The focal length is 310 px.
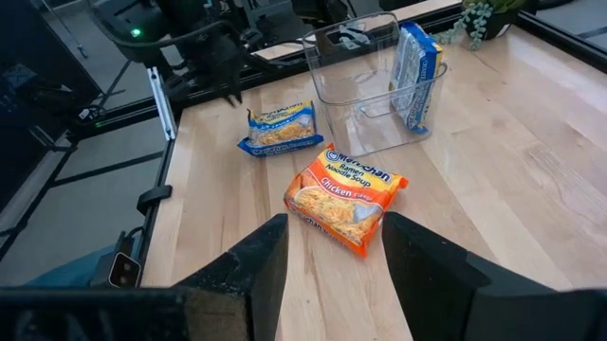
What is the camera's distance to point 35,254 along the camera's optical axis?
5.847 ft

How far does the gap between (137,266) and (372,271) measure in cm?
30.0

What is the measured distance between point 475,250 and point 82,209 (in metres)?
2.32

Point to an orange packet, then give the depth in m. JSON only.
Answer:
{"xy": [345, 193], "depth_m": 0.379}

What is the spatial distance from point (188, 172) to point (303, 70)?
332 mm

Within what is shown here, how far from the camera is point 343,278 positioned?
33.9cm

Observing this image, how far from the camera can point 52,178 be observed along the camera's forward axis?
2.33 m

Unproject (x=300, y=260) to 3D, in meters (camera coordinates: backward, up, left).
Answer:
(-0.365, -0.106, 0.006)

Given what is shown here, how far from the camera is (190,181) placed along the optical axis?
0.51 metres

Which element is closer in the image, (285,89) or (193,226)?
(193,226)

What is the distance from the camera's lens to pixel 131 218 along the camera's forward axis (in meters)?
1.80

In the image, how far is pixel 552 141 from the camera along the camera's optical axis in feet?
1.30

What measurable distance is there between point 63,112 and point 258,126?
0.48m

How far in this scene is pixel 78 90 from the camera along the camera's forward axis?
2.83m

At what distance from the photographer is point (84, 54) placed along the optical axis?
13.033ft

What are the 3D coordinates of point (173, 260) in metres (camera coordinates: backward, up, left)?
(-0.410, -0.119, 0.177)

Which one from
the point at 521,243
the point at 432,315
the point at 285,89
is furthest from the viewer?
the point at 285,89

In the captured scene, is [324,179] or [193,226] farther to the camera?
[193,226]
